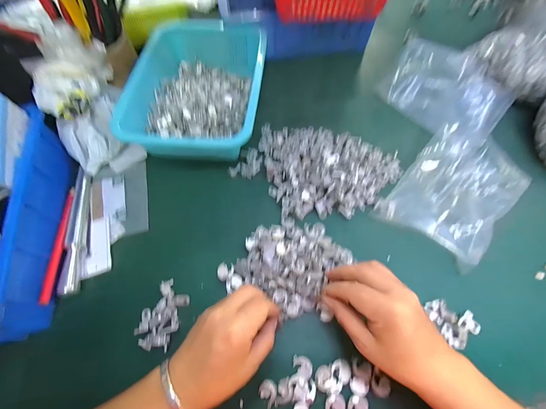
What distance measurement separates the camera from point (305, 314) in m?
0.310

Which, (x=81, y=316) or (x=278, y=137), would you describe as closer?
(x=81, y=316)

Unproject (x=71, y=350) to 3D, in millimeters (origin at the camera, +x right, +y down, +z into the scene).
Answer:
(-240, 174, 311)

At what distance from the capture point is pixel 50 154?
1.167ft

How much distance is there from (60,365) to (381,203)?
0.444 meters

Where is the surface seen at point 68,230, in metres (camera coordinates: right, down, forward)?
(-0.269, 0.034, 0.345)

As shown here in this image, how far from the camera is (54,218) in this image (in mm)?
343

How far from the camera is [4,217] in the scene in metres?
0.281

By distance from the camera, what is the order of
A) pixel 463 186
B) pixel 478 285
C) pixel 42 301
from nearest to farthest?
pixel 42 301
pixel 463 186
pixel 478 285

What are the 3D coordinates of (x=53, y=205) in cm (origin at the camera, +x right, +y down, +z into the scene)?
(-28.9, 0.1, 34.5)

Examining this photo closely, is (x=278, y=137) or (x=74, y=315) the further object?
(x=278, y=137)

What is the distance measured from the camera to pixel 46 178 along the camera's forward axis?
340 mm

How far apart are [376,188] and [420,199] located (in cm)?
5.7

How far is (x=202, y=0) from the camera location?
0.455m

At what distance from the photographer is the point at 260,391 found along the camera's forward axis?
0.275 meters

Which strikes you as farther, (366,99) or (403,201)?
(366,99)

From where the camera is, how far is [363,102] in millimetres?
470

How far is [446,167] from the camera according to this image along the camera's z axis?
0.358 meters

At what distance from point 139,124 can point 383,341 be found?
0.401 metres

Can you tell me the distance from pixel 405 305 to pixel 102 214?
0.393m

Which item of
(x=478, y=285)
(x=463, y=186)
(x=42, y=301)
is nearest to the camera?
(x=42, y=301)

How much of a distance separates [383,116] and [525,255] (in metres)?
0.296

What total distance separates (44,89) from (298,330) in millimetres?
454
